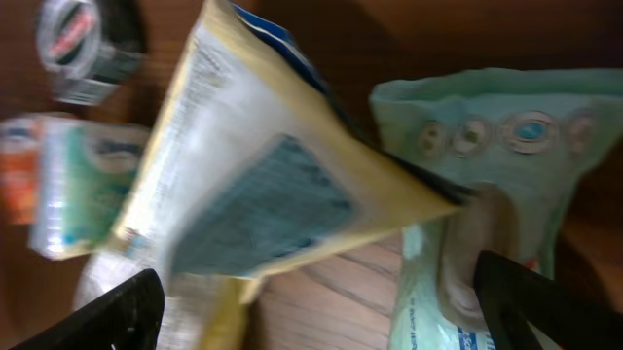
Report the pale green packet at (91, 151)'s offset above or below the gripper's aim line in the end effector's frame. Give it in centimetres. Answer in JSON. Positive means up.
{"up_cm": 1.2}

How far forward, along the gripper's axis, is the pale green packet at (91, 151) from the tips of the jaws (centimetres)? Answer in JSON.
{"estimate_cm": 8.5}

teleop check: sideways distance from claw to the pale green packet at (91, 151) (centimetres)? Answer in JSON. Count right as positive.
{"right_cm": -11.7}

